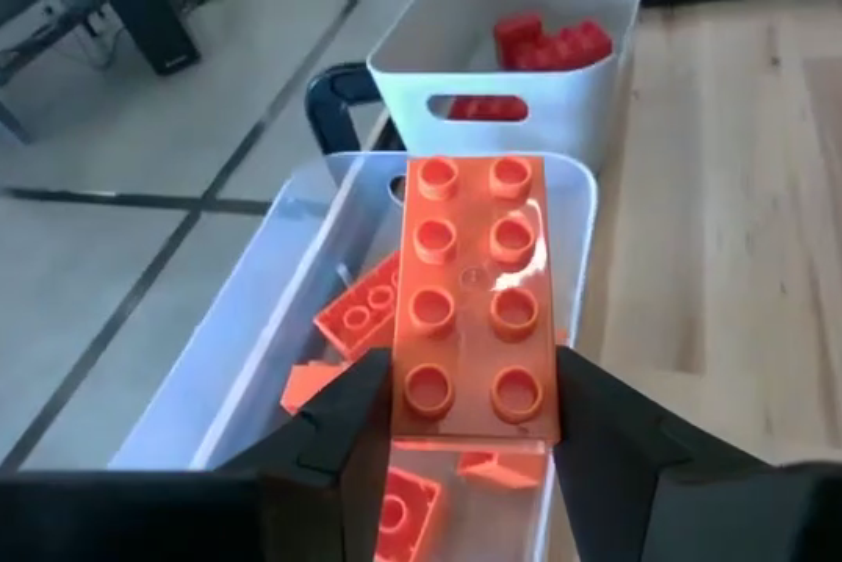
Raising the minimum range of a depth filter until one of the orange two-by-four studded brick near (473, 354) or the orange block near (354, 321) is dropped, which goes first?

the orange two-by-four studded brick

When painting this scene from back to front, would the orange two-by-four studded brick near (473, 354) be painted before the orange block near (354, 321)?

no

